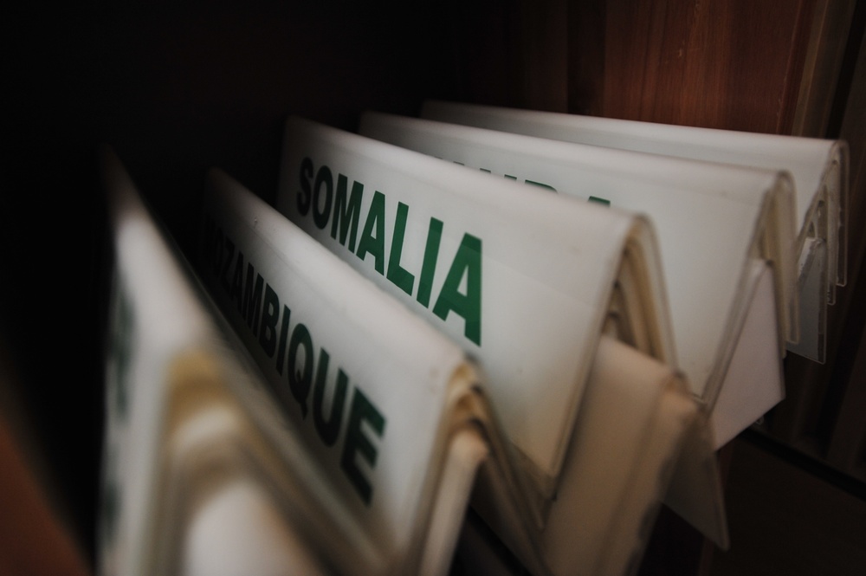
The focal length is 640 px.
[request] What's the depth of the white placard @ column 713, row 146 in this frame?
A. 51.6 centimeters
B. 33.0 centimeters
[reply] B
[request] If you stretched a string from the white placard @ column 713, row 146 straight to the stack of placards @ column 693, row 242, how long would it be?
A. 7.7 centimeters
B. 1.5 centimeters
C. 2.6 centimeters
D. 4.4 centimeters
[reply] A
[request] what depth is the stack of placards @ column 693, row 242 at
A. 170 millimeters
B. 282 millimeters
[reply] B
